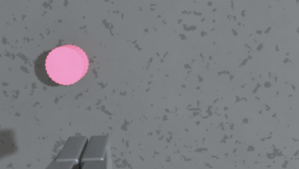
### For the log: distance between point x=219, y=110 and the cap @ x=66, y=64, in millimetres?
120 mm

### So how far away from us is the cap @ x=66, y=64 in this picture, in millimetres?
213 mm

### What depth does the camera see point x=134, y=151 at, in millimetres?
241 mm

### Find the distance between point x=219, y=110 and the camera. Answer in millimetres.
231 mm

